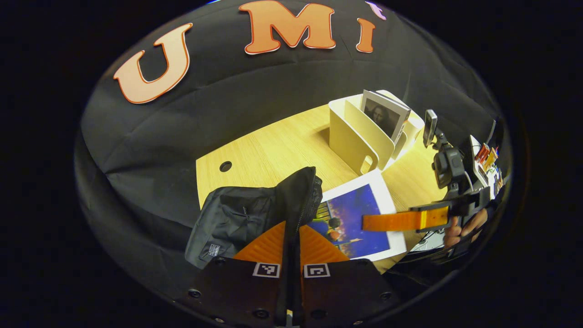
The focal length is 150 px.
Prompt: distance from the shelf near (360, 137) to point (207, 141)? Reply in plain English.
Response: distance from the shelf near (360, 137) to point (207, 141) is roughly 23.4 inches

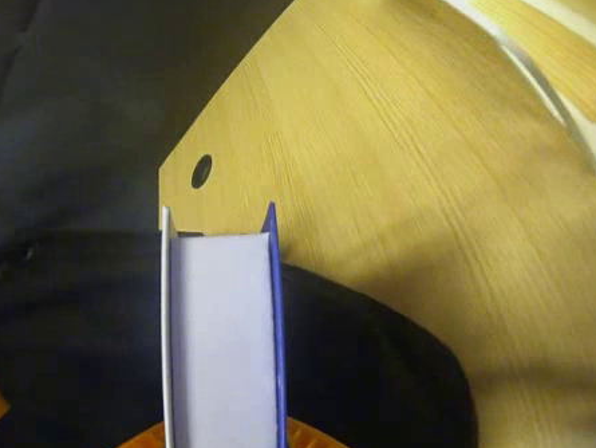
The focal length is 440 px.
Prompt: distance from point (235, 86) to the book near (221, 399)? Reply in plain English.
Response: distance from point (235, 86) to the book near (221, 399) is roughly 23.0 inches

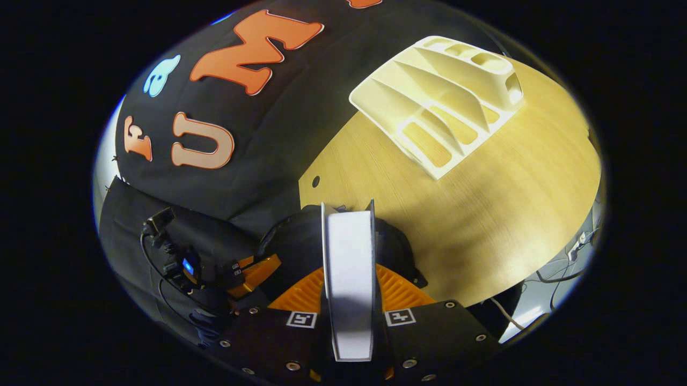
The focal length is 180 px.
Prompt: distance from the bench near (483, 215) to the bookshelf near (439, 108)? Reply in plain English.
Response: distance from the bench near (483, 215) to the bookshelf near (439, 108) is roughly 12.3 inches

